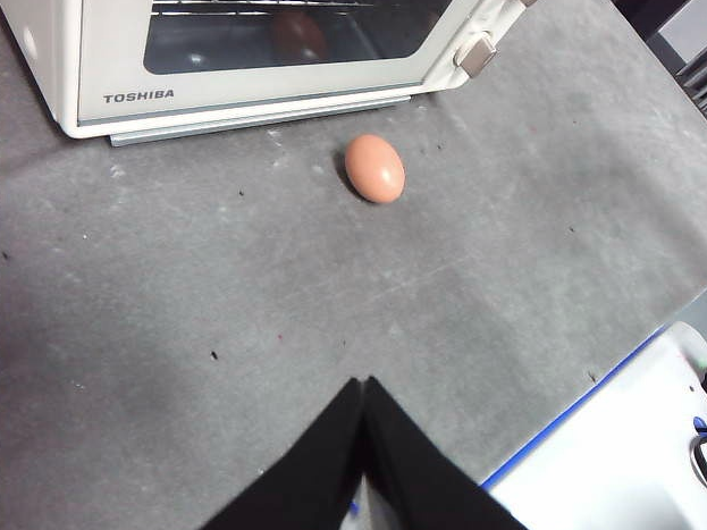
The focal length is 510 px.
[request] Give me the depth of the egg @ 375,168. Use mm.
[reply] 403 mm.
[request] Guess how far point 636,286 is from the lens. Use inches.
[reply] 21.0 in.
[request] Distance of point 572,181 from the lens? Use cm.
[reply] 57.5 cm.
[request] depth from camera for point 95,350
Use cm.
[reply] 28.2 cm.
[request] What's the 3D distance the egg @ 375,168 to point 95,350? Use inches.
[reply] 9.1 in.
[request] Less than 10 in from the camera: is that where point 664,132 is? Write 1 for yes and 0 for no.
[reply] 0
